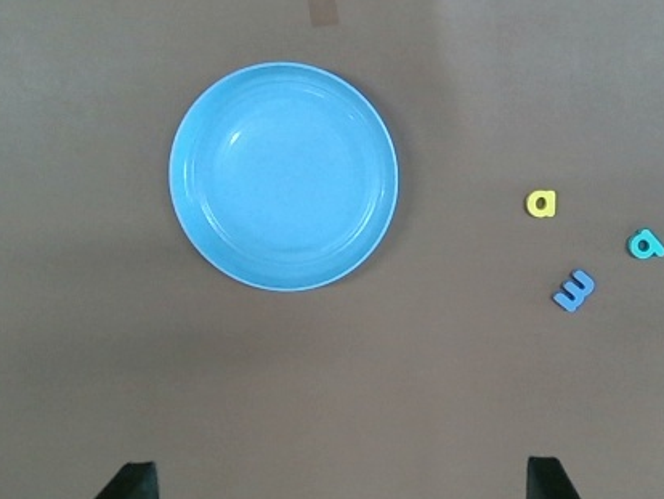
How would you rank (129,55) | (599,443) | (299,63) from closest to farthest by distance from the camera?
(299,63) → (129,55) → (599,443)

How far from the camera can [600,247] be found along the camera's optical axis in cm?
55.5

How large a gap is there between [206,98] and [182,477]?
370 millimetres

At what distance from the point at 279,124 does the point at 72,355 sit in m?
0.299

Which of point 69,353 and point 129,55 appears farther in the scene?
point 69,353

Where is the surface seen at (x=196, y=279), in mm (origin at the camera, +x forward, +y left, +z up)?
(592, 125, -28)

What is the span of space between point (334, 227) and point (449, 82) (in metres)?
0.164

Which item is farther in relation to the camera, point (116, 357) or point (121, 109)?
point (116, 357)

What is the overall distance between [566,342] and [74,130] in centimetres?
49.3

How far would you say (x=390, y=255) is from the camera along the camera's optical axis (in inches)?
22.55

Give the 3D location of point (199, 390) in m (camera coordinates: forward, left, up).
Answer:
(0.614, 0.126, -0.136)

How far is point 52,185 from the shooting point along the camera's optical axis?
58.5 centimetres

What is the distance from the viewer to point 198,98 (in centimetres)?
55.8

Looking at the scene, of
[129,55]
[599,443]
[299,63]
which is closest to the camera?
[299,63]

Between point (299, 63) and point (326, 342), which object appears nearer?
point (299, 63)

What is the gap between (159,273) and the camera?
23.36 inches

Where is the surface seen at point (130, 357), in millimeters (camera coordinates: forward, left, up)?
(613, 191, -102)

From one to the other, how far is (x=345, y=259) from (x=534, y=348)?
0.201 meters

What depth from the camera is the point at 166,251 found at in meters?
0.589

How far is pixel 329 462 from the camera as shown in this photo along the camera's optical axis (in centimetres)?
61.9

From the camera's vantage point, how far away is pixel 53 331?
2.013ft

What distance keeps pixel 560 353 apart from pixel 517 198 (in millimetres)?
157

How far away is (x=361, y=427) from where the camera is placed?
60.9 centimetres
